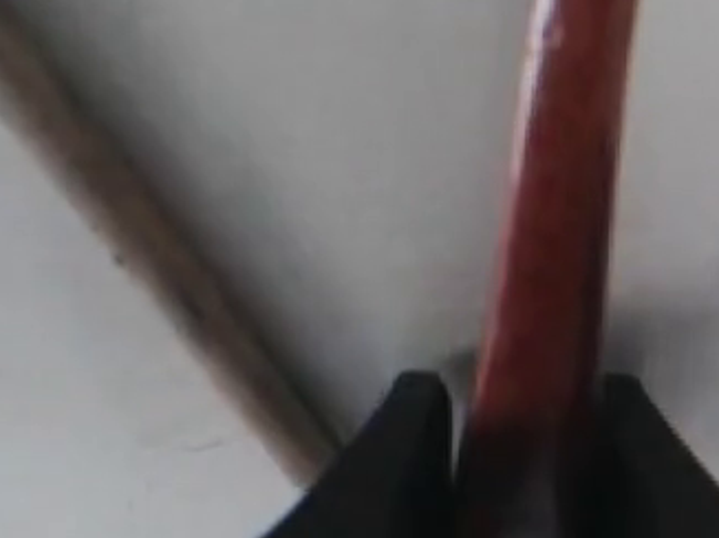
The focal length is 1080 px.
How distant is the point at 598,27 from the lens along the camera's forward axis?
3.43 inches

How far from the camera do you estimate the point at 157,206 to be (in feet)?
0.373

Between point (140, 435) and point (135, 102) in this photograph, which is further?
point (140, 435)

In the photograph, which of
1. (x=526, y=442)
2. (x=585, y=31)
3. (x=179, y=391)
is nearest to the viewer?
(x=585, y=31)

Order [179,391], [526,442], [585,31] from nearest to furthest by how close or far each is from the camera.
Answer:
[585,31], [526,442], [179,391]

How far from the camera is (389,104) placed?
0.101 metres

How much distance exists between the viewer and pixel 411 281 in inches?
4.53

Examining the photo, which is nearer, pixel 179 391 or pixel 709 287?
pixel 709 287

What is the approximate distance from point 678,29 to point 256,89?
3.9 cm

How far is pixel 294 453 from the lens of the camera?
137 mm

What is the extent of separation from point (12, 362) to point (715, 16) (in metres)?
0.088

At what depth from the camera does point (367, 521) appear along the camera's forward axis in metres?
0.086

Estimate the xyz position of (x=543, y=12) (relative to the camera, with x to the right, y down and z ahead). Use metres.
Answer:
(0.015, -0.021, 0.088)

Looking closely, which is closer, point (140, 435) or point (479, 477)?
point (479, 477)

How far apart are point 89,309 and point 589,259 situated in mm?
57

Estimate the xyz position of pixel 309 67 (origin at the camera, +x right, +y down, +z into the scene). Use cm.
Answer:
(-0.5, -1.8, 10.0)

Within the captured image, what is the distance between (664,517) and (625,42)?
0.127ft

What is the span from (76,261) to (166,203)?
14 mm

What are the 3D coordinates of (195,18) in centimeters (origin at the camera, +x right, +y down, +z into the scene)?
(-1.5, -2.2, 9.8)

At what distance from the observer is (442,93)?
0.325 feet

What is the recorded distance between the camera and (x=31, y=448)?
143 mm

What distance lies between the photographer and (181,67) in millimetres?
102
